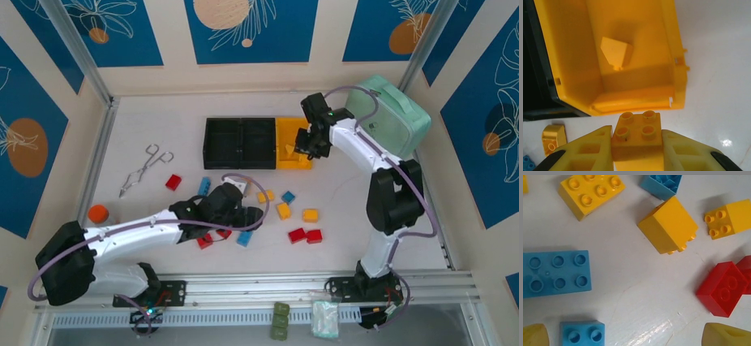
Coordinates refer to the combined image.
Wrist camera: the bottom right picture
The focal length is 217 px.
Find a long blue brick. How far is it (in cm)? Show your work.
Position in the image: (544, 274)
Endpoints: (542, 252), (545, 295)
Size in the image = √((545 − 542)² + (295 − 252)²) = 43 px
Real size ≈ 3.0 cm
Depth = focal length × real size ÷ size in the image = 217 × 3.0 ÷ 43 = 15.1 cm
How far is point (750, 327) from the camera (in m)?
0.248
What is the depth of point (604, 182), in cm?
18.3
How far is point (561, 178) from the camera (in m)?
0.189
